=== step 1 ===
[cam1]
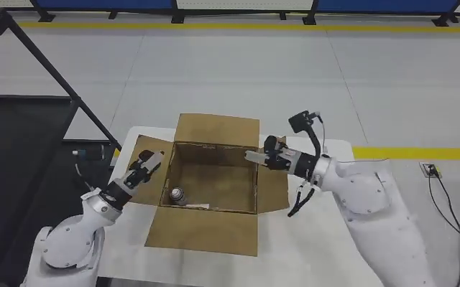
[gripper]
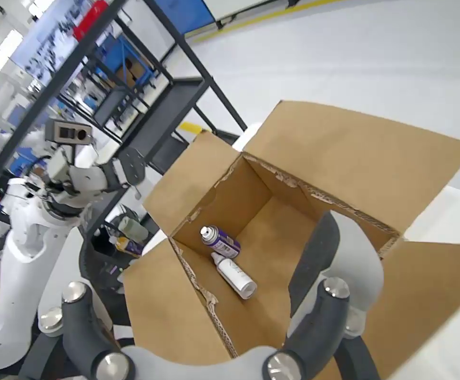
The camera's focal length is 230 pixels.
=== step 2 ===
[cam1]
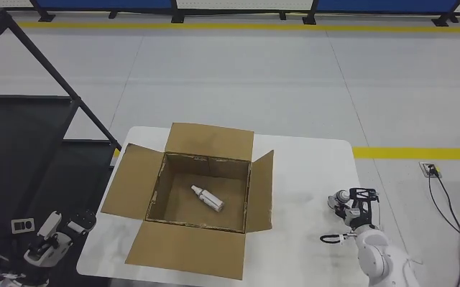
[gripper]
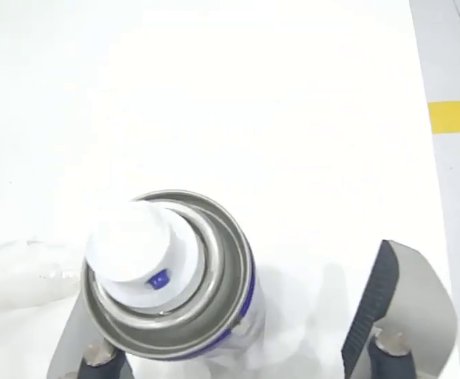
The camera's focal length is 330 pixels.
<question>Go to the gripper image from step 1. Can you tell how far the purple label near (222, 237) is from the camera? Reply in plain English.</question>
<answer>Roughly 18.6 inches.</answer>
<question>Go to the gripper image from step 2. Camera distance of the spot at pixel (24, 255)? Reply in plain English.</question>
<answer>Around 7.7 inches.</answer>
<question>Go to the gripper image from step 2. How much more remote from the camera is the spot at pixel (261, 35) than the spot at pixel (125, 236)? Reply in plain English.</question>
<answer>Just about 7.0 inches.</answer>
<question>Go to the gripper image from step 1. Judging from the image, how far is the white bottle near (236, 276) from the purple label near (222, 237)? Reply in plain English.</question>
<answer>About 3.2 inches, straight-line.</answer>
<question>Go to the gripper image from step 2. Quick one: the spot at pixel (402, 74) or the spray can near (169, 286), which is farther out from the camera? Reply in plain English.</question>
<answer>The farther one is the spot at pixel (402, 74).</answer>
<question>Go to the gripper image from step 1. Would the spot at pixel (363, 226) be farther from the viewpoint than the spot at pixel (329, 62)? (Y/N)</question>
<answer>N</answer>
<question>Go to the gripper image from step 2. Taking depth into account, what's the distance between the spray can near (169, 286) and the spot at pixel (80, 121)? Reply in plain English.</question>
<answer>About 7.7 inches.</answer>
